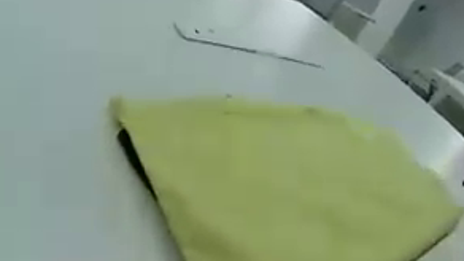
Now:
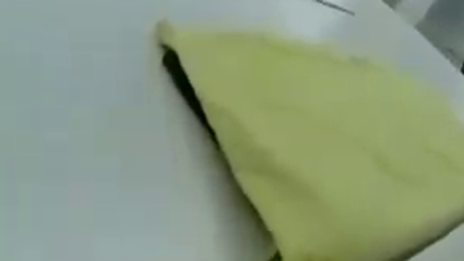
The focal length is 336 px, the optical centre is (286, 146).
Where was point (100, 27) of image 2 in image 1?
[58, 143]
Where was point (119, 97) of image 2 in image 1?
[88, 236]
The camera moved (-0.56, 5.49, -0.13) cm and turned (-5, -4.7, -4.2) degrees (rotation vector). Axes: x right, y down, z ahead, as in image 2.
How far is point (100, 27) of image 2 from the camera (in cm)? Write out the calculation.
In image 1: (58, 143)
Lens distortion: too large to triangulate
Depth by eye ≈ 20.3 cm
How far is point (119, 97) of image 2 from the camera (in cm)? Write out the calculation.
In image 1: (88, 236)
Lens distortion: too large to triangulate
Depth by eye ≈ 16.9 cm
